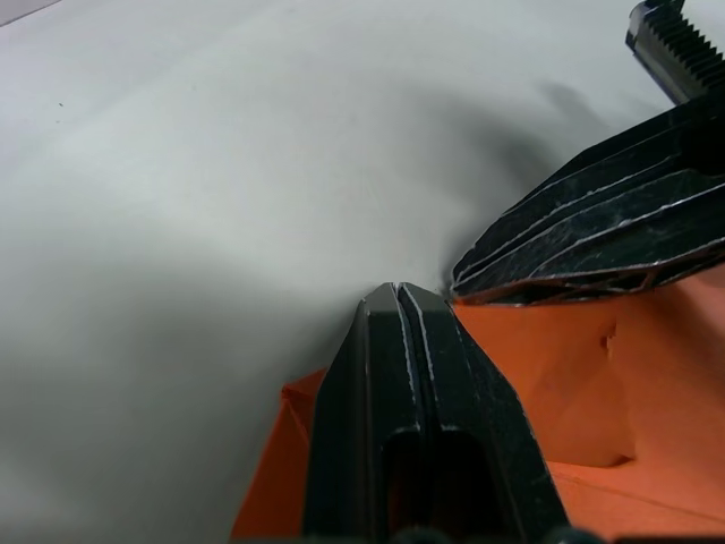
Depth order question: does the spot at pixel (122, 482) come after the spot at pixel (511, 292) going away from the camera? Reply YES or NO.

NO.

Depth order question: does the spot at pixel (514, 215) come after the spot at pixel (219, 501) going away from the camera? Reply YES or NO.

YES.

Depth order question: does the spot at pixel (440, 223) come after the spot at pixel (382, 295) going away from the camera? Reply YES or NO.

YES.

Tell me the distance from the viewpoint to the spot at pixel (237, 443). Measure in cm. Reply in plain English.

In camera coordinates, the spot at pixel (237, 443) has a depth of 8.1 centimeters.

What's the 3D distance the spot at pixel (237, 443) to the spot at pixel (514, 215) (cm)? Reply in plain English.

The real-world distance between the spot at pixel (237, 443) and the spot at pixel (514, 215) is approximately 7.4 centimeters.

